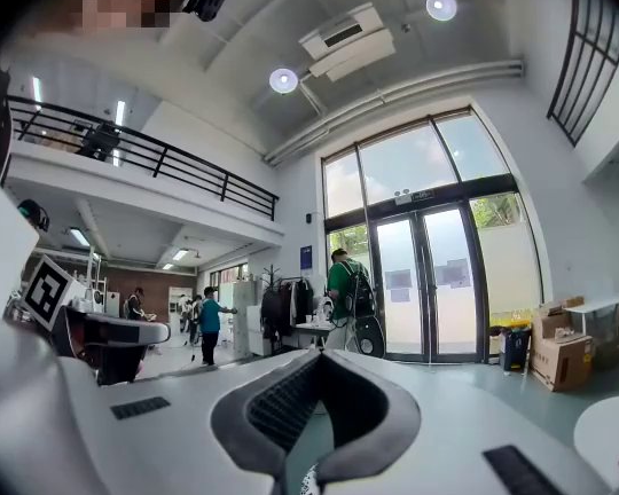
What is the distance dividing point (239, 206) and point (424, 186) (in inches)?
137.96

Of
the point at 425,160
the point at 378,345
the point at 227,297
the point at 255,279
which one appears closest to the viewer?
the point at 378,345

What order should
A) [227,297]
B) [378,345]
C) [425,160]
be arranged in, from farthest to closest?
[227,297]
[425,160]
[378,345]

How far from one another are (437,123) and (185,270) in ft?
28.320

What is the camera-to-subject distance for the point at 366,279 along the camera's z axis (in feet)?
5.382

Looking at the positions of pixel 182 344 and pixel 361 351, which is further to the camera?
pixel 182 344

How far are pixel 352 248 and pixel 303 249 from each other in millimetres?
963

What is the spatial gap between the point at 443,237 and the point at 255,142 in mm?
4586

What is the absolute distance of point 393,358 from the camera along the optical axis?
2204mm

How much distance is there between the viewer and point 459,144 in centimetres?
217.8

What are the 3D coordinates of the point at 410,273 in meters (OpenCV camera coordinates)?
(1.561, 0.378, 2.395)

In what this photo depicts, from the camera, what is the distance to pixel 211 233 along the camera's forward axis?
3125mm

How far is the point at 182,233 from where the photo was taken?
3.374 meters

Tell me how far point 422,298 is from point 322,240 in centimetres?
205.3

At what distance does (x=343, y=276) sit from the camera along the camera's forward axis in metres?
1.647

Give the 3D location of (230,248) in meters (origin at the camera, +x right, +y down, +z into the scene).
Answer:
(-2.203, -0.009, 4.709)

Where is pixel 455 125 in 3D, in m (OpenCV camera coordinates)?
(2.583, -2.324, 2.237)

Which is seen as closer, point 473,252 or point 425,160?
point 473,252

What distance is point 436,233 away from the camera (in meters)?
2.266

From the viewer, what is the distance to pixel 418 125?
106.15 inches

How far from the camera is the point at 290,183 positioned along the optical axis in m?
4.111

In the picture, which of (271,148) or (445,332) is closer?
(445,332)

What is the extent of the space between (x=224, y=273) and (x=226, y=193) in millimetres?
3285
